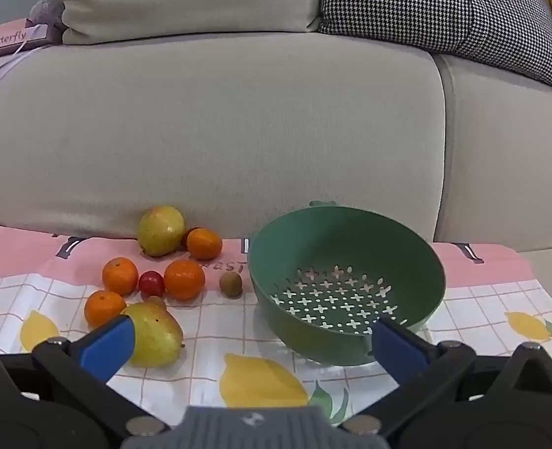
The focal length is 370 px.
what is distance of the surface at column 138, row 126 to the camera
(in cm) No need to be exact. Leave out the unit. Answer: 45
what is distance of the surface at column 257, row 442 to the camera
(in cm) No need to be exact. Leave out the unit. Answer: 5
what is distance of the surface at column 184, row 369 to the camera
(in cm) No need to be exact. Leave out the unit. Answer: 31
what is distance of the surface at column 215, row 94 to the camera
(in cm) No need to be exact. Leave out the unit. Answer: 45
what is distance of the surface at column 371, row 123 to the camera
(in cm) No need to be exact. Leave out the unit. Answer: 47
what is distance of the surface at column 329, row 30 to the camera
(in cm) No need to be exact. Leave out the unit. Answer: 49
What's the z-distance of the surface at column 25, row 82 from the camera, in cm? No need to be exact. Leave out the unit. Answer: 43
